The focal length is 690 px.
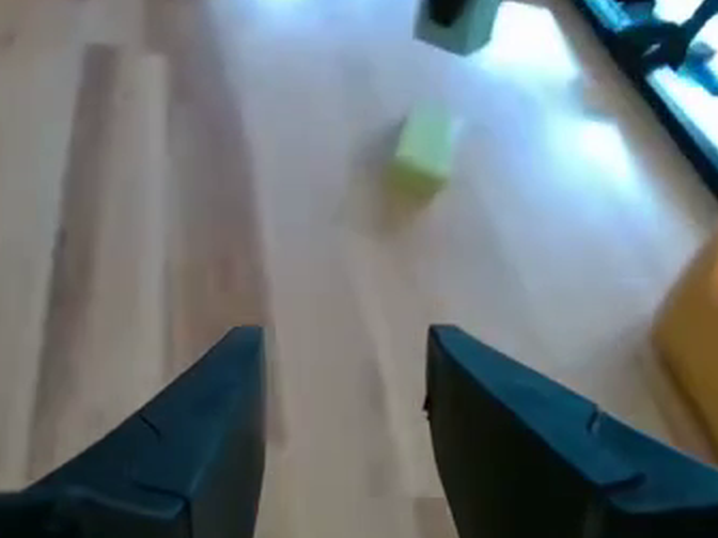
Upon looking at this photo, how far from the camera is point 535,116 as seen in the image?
1.545 ft

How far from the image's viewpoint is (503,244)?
1.209ft

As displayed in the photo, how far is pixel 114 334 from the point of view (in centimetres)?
24.9

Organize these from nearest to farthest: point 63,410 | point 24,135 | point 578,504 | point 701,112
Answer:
point 578,504 → point 63,410 → point 24,135 → point 701,112

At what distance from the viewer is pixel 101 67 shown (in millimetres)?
343

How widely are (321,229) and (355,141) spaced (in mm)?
76

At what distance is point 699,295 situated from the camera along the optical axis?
0.331 metres

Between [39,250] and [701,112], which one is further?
[701,112]

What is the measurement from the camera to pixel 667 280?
40.3cm

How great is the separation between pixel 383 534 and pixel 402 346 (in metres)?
0.082

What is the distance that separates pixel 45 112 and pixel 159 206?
2.95 inches

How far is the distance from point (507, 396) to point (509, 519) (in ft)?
0.043

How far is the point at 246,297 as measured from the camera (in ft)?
0.931

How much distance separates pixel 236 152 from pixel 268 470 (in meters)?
0.165

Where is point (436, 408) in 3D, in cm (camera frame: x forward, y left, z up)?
(10.0, -1.1, -2.0)

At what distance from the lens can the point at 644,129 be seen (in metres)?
0.516

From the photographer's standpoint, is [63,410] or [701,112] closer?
[63,410]

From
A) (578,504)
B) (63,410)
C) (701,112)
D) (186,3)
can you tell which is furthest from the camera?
(701,112)

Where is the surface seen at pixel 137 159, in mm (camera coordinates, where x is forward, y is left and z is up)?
(311, 103, 51)

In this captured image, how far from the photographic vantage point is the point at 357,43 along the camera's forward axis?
1.487ft

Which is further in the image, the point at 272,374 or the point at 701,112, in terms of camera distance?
the point at 701,112

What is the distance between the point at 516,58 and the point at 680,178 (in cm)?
14.1

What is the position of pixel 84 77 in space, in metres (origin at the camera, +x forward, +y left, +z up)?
(0.334, 0.139, 0.097)
